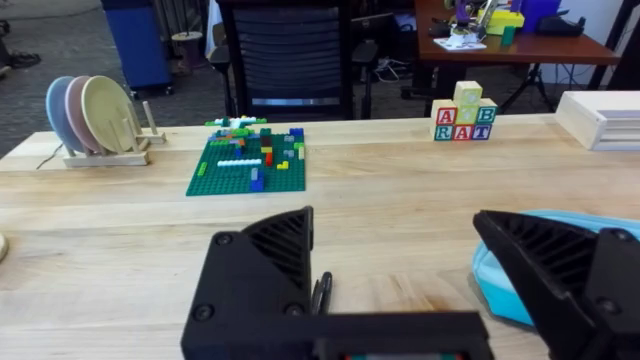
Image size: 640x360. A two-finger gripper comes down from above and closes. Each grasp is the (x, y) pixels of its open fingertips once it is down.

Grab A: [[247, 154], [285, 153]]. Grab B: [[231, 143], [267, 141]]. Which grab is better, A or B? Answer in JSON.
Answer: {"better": "A", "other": "slips"}

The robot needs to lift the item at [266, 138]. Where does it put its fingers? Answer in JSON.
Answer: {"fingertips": [[254, 153], [278, 152]]}

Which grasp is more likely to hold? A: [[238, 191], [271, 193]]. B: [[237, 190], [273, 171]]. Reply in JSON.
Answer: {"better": "B", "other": "misses"}

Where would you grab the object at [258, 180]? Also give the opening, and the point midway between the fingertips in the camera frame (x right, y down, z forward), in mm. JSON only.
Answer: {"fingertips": [[244, 181], [272, 181]], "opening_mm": 38, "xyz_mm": [-79, -3, 491]}

